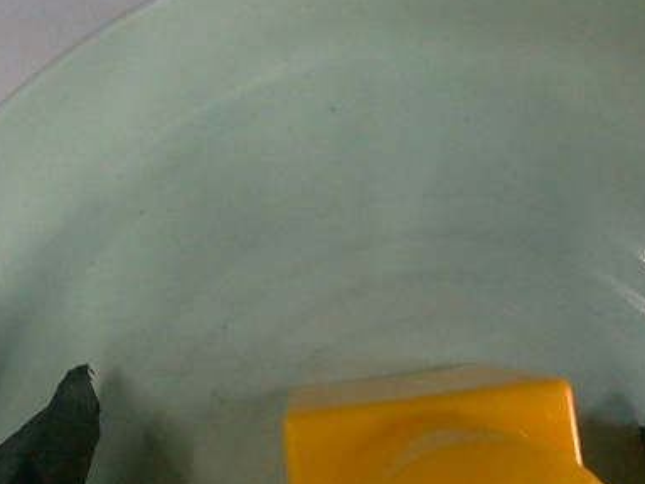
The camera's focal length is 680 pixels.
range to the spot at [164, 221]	10.7cm
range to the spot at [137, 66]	10.0cm
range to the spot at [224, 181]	10.8cm
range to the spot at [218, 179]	10.8cm
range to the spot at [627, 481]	10.2cm
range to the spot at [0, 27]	11.7cm
